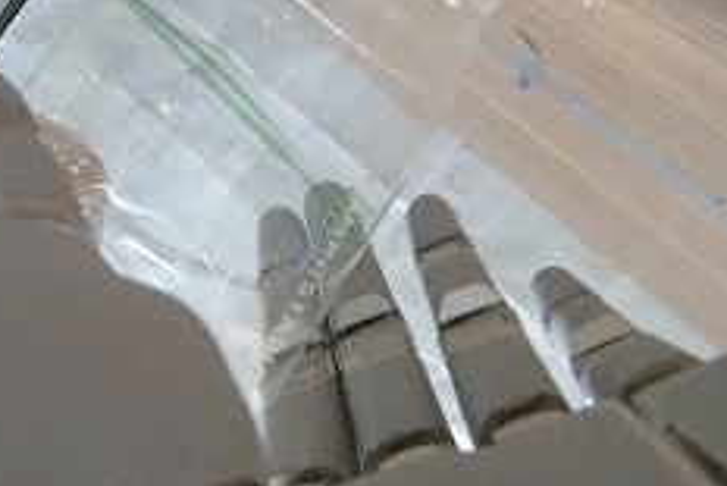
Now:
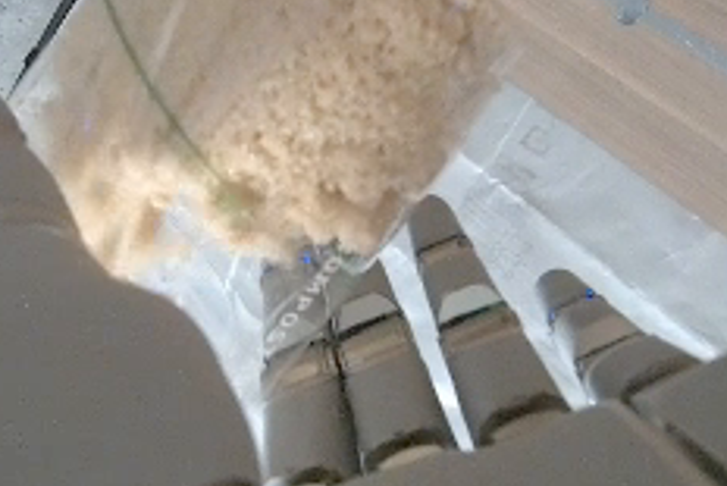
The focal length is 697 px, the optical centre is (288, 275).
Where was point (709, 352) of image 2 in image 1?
hidden
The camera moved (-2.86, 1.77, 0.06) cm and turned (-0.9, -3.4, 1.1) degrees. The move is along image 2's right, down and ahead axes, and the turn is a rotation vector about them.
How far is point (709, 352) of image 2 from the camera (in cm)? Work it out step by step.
In image 1: hidden, so can't triangulate
Depth by eye: about 52.9 cm
